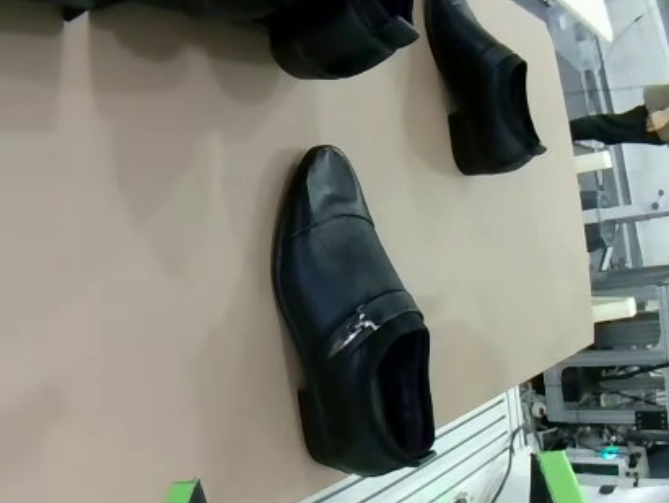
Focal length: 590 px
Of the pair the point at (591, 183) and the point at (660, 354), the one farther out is the point at (591, 183).
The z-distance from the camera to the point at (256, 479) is 43.3 cm.
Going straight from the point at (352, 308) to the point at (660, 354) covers 238.8 cm.
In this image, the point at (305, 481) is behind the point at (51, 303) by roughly 13.0 cm.
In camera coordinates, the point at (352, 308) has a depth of 44.4 cm.
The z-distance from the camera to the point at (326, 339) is 44.2 cm.
